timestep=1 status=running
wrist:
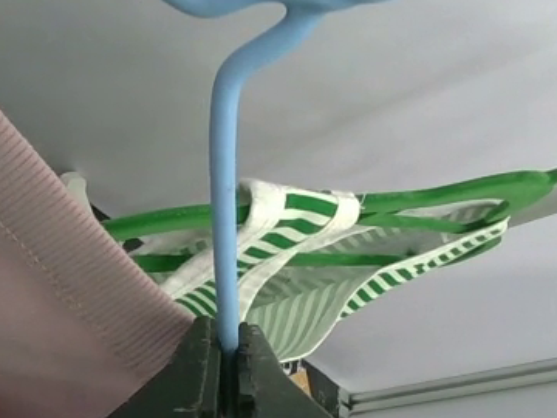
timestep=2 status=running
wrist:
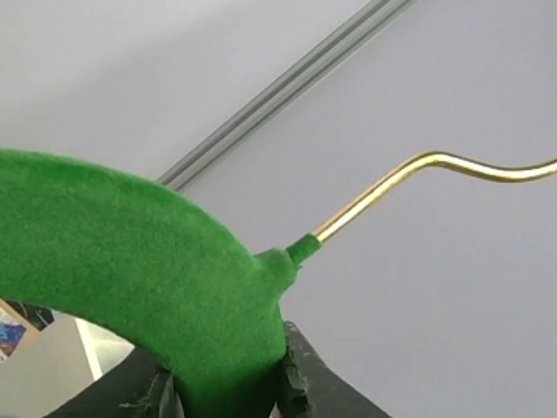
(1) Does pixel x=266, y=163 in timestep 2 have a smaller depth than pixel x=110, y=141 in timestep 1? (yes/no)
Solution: no
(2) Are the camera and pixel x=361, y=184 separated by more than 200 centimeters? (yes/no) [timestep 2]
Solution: no
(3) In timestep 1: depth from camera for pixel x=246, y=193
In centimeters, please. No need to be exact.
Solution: approx. 20 centimeters
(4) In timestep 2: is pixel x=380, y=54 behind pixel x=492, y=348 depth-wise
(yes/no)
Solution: yes
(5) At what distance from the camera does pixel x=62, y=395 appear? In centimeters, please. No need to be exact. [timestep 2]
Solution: approx. 52 centimeters
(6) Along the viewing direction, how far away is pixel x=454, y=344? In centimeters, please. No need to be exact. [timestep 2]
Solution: approx. 76 centimeters
